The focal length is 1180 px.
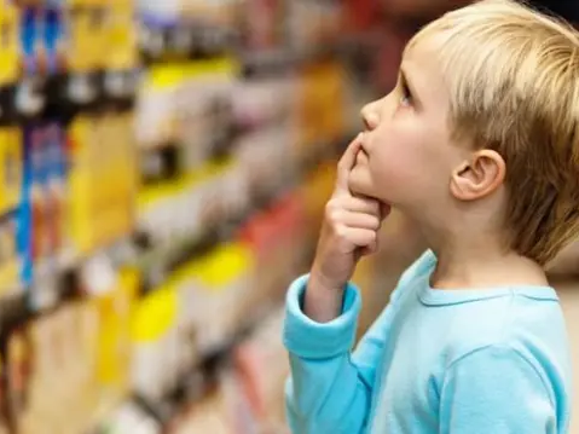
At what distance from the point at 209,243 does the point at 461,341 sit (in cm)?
222

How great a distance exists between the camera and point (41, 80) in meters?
2.31

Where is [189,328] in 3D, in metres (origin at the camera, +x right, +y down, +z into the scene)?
(-0.28, 0.31, 3.28)

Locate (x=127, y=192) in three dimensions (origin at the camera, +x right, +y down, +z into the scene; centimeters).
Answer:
(-38, -6, 280)

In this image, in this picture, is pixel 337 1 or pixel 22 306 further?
pixel 337 1

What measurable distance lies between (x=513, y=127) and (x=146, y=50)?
1701mm

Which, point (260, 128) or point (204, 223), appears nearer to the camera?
point (204, 223)

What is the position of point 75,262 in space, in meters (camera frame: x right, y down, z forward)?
(-0.46, 0.10, 2.52)

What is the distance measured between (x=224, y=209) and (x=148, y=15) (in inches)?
35.8

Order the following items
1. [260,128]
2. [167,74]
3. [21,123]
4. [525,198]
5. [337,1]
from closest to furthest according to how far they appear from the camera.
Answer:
[525,198], [21,123], [167,74], [260,128], [337,1]

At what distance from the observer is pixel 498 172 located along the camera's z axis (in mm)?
1363

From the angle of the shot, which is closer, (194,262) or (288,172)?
(194,262)

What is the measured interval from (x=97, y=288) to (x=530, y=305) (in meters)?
1.47

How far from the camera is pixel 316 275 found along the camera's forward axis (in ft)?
4.85

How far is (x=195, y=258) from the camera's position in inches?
133

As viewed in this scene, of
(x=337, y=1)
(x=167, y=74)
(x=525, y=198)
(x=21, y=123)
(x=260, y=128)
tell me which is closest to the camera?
(x=525, y=198)

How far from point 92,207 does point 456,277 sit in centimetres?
131

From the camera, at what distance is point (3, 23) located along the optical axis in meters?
2.08

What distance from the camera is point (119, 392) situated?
2812 mm

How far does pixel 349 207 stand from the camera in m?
1.46

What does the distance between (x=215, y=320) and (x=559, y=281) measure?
301cm

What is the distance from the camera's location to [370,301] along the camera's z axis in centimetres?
496

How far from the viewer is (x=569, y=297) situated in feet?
19.0
